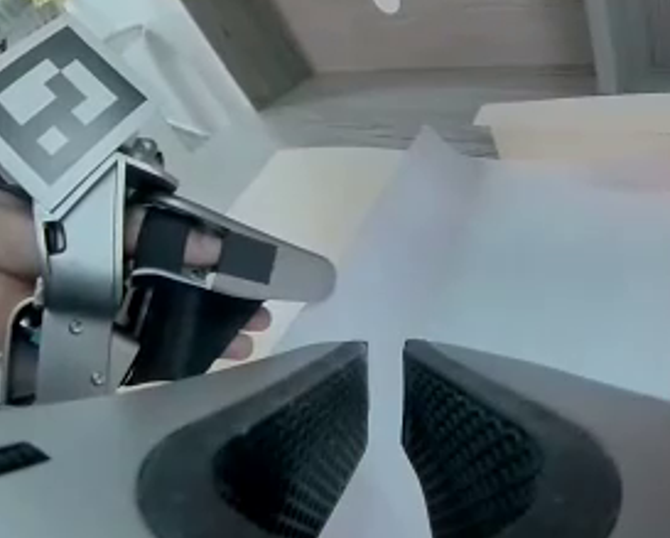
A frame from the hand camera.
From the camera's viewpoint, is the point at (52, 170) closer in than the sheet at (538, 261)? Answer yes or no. yes
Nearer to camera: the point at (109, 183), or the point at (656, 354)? the point at (109, 183)
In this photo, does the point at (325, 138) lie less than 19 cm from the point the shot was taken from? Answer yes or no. no
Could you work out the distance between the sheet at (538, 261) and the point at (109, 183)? about 22.7 cm
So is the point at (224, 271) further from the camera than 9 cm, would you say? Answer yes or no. yes
